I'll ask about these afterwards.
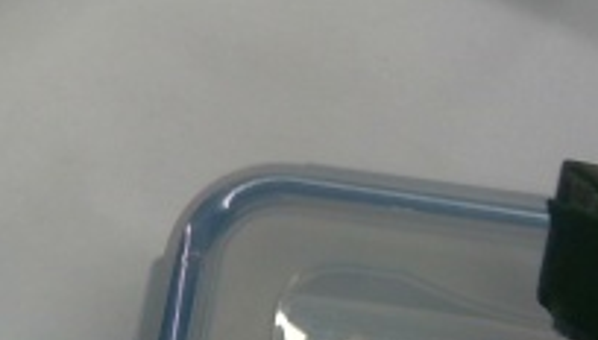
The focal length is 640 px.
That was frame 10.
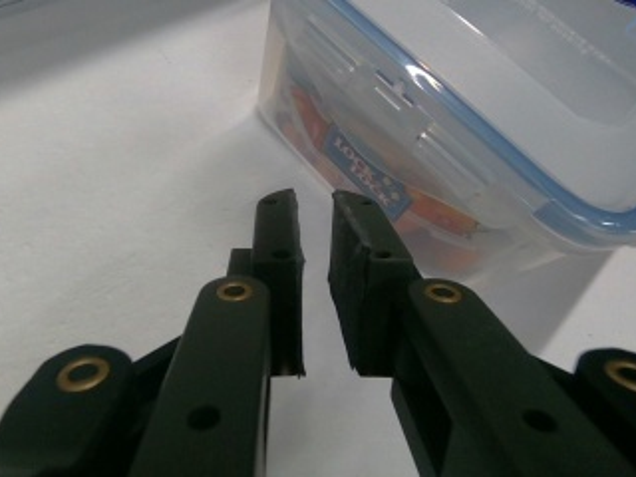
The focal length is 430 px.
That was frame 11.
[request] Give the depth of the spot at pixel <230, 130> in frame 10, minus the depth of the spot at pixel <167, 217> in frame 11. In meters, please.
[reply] 0.037
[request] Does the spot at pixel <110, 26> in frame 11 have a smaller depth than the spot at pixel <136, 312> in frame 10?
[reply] no
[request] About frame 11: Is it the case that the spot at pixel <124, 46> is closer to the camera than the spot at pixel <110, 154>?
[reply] no
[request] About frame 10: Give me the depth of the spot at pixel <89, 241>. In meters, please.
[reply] 0.157
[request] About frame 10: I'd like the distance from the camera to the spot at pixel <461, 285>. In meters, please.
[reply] 0.164
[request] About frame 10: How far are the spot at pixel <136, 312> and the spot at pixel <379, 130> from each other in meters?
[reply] 0.084
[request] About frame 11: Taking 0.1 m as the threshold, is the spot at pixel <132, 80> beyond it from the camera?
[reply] yes
